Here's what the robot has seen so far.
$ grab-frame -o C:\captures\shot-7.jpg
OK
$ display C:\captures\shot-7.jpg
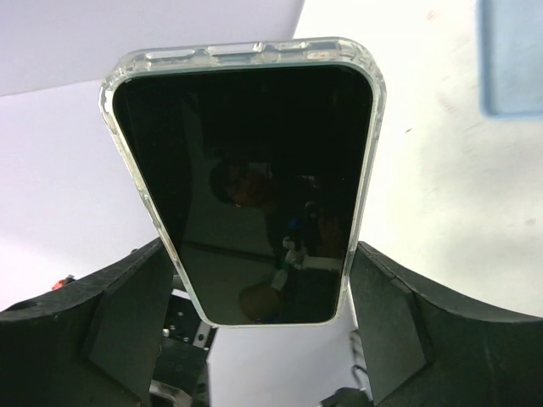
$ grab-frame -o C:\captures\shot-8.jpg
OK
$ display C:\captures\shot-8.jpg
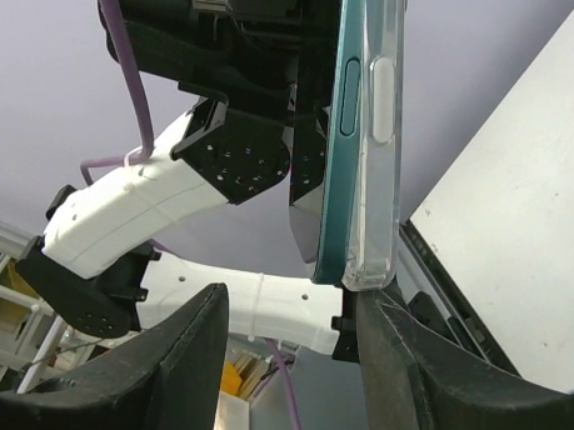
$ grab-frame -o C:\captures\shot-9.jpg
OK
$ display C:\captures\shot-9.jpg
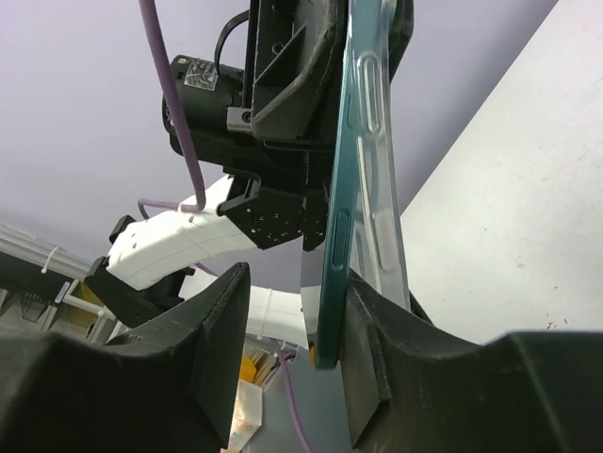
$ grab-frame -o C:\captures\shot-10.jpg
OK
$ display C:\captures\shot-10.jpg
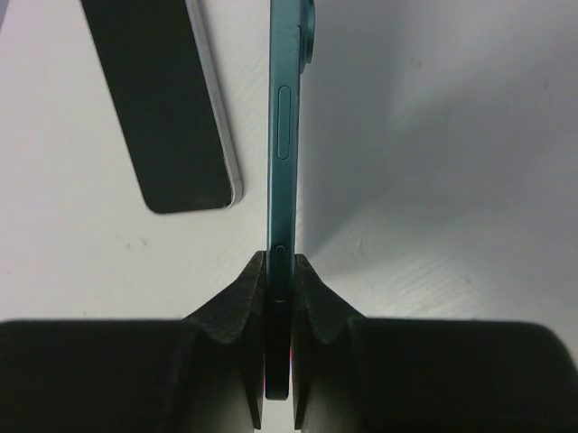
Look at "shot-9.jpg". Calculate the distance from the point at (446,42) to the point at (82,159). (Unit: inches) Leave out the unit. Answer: 26.4
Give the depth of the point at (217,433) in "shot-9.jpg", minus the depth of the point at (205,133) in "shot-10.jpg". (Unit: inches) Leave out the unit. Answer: -3.8
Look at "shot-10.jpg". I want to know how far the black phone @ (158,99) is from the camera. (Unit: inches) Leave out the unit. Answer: 7.5
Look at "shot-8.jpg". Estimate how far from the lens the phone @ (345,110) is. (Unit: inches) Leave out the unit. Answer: 4.4
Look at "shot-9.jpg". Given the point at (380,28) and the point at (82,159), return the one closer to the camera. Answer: point at (380,28)
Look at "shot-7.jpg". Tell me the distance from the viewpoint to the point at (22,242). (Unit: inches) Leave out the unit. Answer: 29.8
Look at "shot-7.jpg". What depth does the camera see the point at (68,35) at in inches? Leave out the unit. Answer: 25.2
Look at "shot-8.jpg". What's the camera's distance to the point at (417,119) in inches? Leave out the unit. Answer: 28.2
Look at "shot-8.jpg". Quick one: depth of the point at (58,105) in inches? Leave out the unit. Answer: 25.8
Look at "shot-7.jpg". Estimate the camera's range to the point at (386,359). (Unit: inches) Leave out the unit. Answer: 3.9
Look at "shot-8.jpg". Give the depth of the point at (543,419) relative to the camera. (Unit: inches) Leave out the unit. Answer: 1.7
